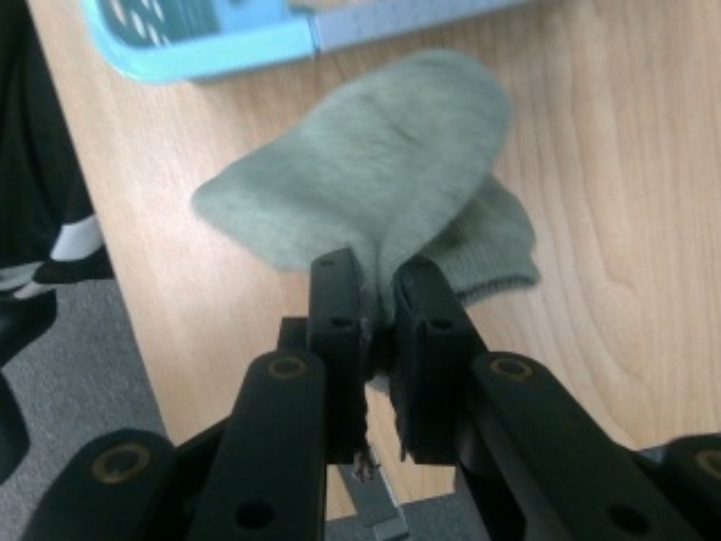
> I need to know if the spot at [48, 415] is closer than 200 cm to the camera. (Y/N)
Y.
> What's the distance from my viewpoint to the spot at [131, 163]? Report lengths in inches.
~9 in.
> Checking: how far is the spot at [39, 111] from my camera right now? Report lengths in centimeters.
~26 cm.
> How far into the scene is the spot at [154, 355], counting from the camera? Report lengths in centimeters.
~25 cm.
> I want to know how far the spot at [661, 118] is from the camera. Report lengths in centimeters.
~25 cm.
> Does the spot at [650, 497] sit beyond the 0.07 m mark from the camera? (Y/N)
N.
